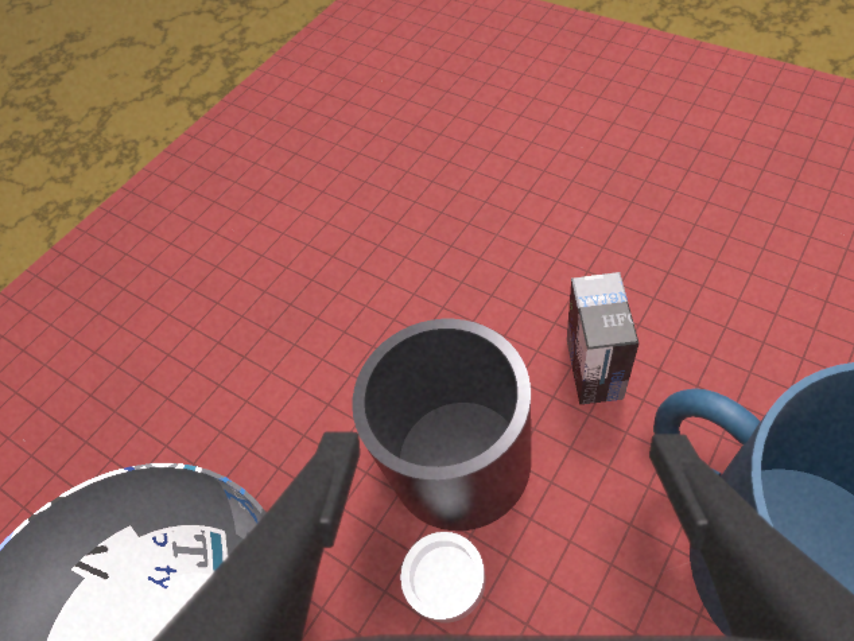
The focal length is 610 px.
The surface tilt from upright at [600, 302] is 90 degrees.
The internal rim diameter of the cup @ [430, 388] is 5.7cm.
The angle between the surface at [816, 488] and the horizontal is 0 degrees.
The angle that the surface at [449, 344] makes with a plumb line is 0 degrees.
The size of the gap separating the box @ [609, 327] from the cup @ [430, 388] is 3.0cm.
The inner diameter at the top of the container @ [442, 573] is 2.7cm.
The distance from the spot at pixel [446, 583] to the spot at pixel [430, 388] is 8.4cm.
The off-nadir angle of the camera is 35 degrees.
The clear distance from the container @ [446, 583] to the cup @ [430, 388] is 0.4cm.
